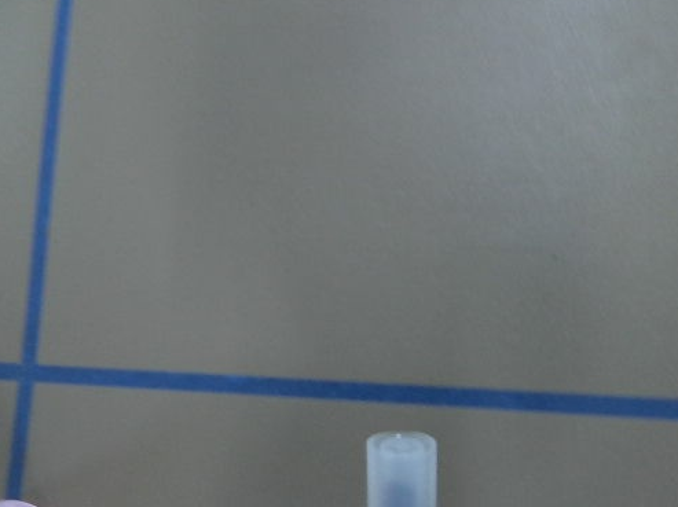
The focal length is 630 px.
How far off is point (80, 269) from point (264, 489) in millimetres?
170

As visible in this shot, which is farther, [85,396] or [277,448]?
[85,396]

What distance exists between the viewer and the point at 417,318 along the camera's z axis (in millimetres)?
342

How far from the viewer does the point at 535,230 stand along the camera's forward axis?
340 millimetres

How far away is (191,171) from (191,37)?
0.088m

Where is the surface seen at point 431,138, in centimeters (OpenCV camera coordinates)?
(5.2, -6.6, 36.0)

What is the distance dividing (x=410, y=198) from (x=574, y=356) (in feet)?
0.396

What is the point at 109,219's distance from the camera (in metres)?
0.386

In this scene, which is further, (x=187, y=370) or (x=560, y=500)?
(x=187, y=370)

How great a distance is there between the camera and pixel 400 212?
0.355m

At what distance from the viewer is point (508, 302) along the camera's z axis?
1.098 ft

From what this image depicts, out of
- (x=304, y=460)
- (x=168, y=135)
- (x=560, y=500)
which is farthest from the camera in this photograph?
(x=168, y=135)

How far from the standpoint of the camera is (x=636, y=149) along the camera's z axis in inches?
13.34

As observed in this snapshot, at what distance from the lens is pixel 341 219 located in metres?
0.360

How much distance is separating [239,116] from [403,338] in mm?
166

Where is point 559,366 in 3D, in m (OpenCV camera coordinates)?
(0.113, 0.058, 0.324)

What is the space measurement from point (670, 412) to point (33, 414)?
34.7cm

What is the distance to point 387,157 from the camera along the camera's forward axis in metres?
0.363

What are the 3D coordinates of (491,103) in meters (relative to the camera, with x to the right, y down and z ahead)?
(0.086, -0.085, 0.358)

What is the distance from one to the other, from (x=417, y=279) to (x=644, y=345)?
4.71 inches

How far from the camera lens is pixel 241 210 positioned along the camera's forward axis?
1.221ft

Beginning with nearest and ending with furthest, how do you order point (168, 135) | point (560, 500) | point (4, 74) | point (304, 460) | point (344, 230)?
point (560, 500)
point (304, 460)
point (344, 230)
point (168, 135)
point (4, 74)

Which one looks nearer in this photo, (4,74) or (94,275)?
(94,275)
